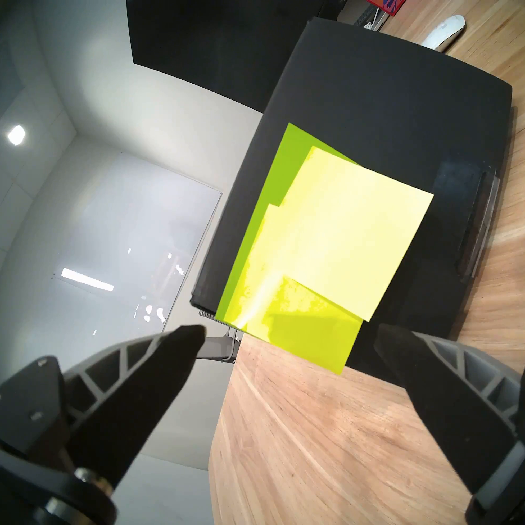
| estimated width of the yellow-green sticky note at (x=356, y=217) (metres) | 0.08 |
